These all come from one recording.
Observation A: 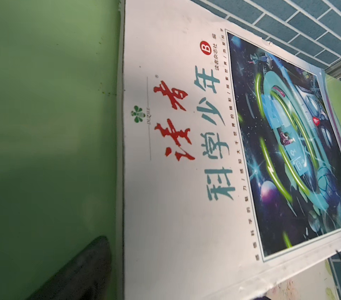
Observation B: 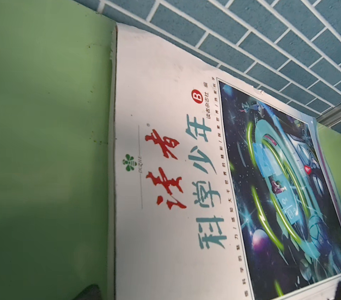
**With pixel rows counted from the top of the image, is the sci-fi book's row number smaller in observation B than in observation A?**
no

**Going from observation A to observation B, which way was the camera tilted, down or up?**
up

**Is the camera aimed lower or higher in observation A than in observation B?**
lower

